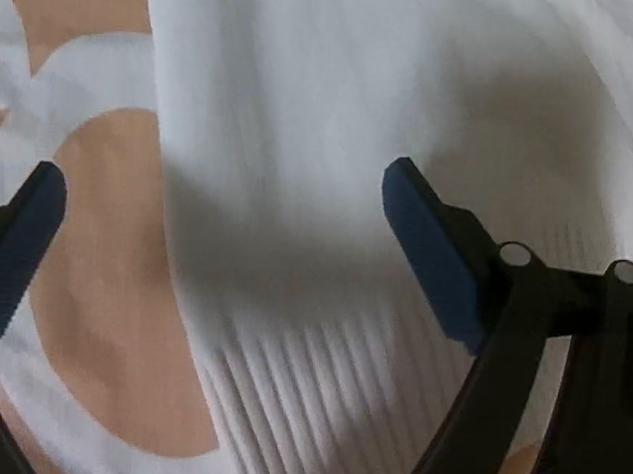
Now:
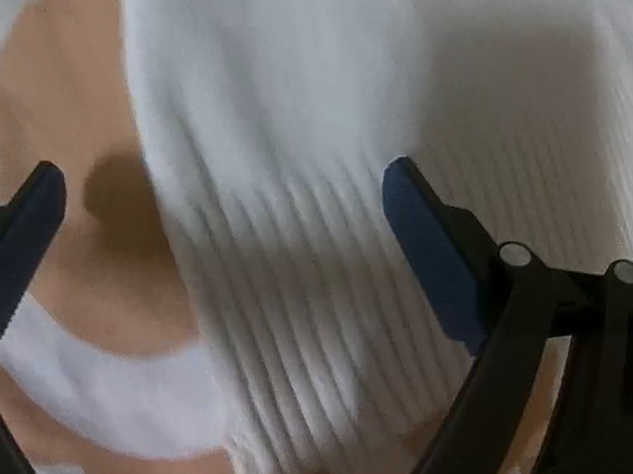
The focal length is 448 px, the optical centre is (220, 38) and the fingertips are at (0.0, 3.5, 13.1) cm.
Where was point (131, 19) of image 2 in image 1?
[168, 150]
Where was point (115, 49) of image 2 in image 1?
[156, 188]
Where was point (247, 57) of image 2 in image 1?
[271, 205]
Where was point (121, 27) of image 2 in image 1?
[160, 162]
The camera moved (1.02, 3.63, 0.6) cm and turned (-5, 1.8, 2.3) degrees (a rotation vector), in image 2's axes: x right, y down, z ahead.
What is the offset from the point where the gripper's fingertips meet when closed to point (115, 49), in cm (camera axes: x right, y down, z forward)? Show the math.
Match in image 1: (156, 188)
Lens distortion: small
Without the rotation = (156, 188) rotated by (5, -1.8, -2.3) degrees = (149, 149)
Shift in y = 149 - 49 = 100 px
Pixels from centre = 149 - 38 = 111 px
Depth = (focal length * move down - pixels from centre * move ahead) / shift = (448 * 3.63 - 111 * 0.6) / 100 = (1626.24 - 66.6) / 100 = 1559.64 / 100 = 15.6 cm
Right of the camera = (x - centre x) * depth / focal length = (115 - 220) * 15.6 / 448 = -3.7 cm
Down from the camera = (y - centre y) * depth / focal length = (49 - 38) * 15.6 / 448 = 0.4 cm
From the fingertips = (right, down, depth) - fingertips = (-3.7, 0.4, 15.6) - (0.0, 3.5, 13.1) = (-3.7, -3.1, 2.5) cm
Is that point where the fingertips would close? no
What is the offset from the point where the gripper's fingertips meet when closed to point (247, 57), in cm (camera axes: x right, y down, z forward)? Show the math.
Match in image 1: (271, 205)
Lens distortion: too large to triangulate
Depth by eye: about 14.8 cm
Right of the camera = (x - centre x) * depth / focal length = (247 - 220) * 14.8 / 448 = 0.9 cm
Down from the camera = (y - centre y) * depth / focal length = (57 - 38) * 14.8 / 448 = 0.6 cm
From the fingertips = (right, down, depth) - fingertips = (0.9, 0.6, 14.8) - (0.0, 3.5, 13.1) = (0.9, -2.9, 1.7) cm
Is that point where the fingertips would close? no
